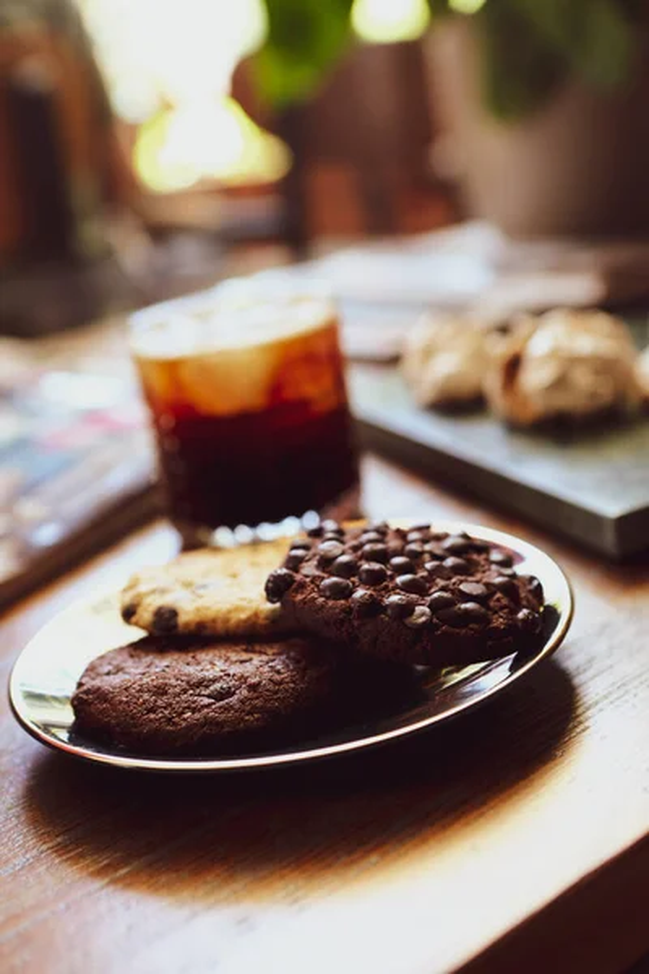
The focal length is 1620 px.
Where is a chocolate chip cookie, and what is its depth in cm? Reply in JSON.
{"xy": [409, 594], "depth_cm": 47.1}
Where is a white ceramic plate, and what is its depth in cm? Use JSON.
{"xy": [395, 721], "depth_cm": 45.6}
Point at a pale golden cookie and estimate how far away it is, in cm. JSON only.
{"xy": [208, 593], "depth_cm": 51.1}
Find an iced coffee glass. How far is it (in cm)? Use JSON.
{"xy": [249, 411], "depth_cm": 62.5}
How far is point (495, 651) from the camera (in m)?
0.468
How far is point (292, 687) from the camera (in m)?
0.465
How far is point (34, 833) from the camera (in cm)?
47.3
